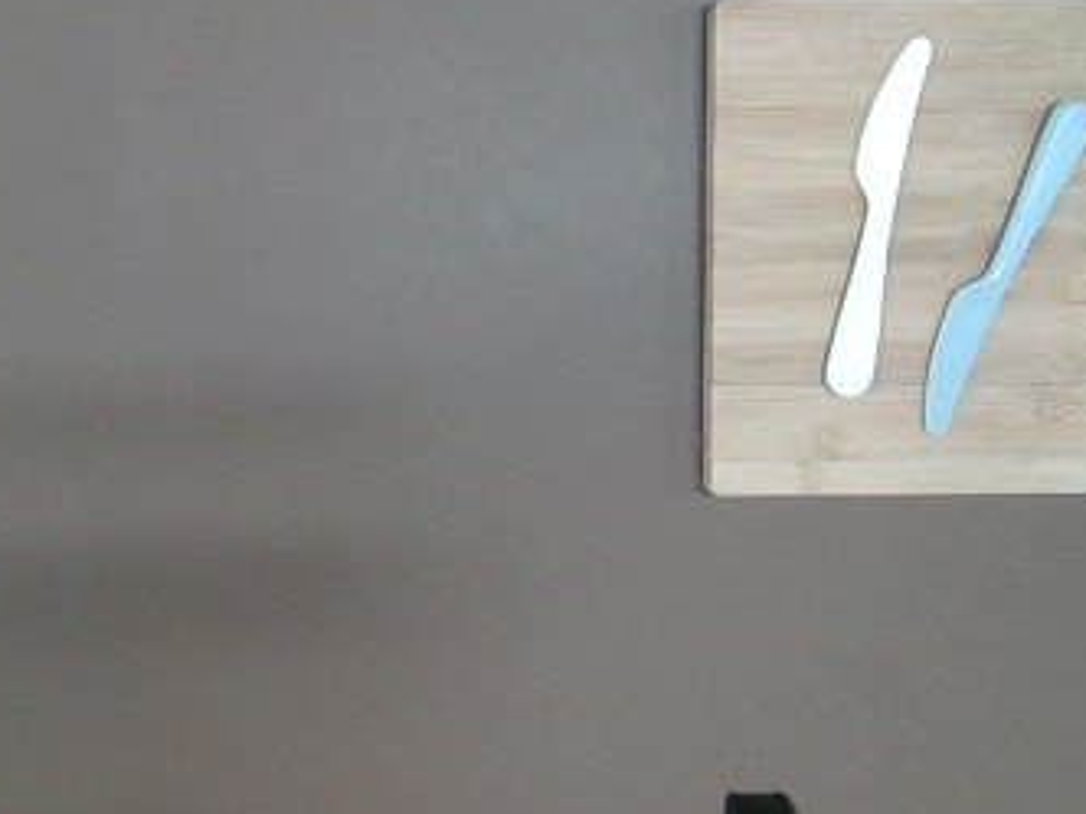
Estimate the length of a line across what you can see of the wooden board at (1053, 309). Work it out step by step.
Real size ≈ 23.6 cm
Endpoints: (1053, 1), (1053, 491)
Size in pixels = 491 − 1 = 490 px
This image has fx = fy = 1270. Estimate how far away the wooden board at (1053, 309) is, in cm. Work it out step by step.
Depth = focal length × real size / size in pixels = 1270 × 23.6 / 490 = 61.2 cm
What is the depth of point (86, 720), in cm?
63.2
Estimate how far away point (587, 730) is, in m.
0.636
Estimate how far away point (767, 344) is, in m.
0.609
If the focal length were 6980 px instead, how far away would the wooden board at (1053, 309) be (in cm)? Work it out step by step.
Depth = focal length × real size / size in pixels = 6980 × 23.6 / 490 = 336.2 cm
